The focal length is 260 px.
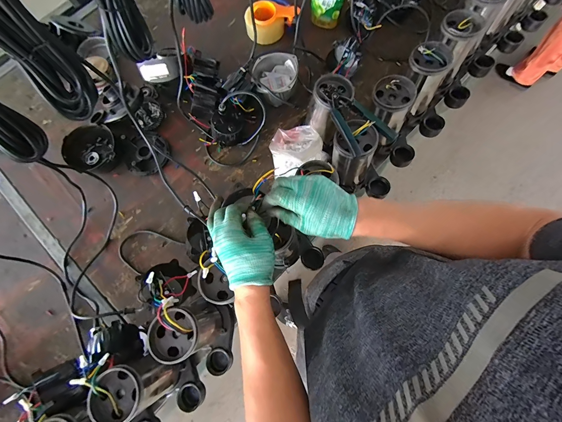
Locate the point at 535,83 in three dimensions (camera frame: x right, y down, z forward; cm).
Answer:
(162.3, -80.9, 162.5)

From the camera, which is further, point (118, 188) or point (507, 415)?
point (118, 188)

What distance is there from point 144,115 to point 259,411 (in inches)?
31.24

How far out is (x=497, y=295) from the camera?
21.1cm

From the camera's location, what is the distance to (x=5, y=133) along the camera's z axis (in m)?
0.355

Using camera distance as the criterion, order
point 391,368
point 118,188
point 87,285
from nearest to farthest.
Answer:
point 391,368 → point 87,285 → point 118,188

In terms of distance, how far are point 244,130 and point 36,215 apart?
619 millimetres

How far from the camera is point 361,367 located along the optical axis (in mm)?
258

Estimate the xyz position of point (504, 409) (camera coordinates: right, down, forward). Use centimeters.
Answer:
(14.0, 12.4, 16.0)

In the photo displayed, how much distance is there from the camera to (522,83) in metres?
1.606

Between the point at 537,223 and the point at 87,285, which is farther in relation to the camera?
the point at 87,285

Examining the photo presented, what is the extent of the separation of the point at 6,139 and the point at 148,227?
368 mm

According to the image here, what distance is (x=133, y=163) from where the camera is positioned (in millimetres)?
688

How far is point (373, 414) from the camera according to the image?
0.213 meters

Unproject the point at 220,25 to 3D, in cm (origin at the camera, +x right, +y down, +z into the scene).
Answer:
(-18.6, -57.0, 78.5)

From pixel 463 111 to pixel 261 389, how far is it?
7.011 ft

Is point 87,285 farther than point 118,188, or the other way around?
point 118,188

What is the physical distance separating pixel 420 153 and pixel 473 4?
0.945 meters

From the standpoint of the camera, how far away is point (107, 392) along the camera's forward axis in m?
0.447

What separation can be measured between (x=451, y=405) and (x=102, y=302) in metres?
0.740

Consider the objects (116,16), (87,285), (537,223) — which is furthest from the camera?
(87,285)

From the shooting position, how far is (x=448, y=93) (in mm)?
718

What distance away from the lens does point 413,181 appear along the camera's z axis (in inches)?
59.24
